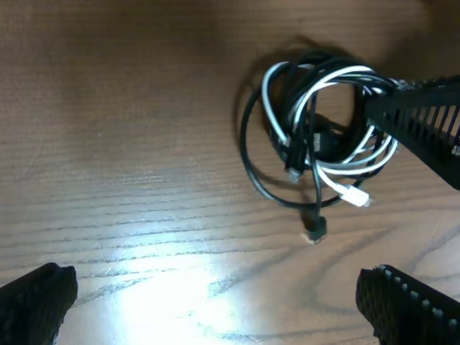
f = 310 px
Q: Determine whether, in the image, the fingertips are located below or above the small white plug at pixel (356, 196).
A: below
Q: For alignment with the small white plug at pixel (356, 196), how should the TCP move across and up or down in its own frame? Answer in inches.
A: right by 4.1 in, down by 1.9 in
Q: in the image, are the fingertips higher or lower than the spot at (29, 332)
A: higher
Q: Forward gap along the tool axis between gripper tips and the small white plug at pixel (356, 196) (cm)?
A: 13.3 cm
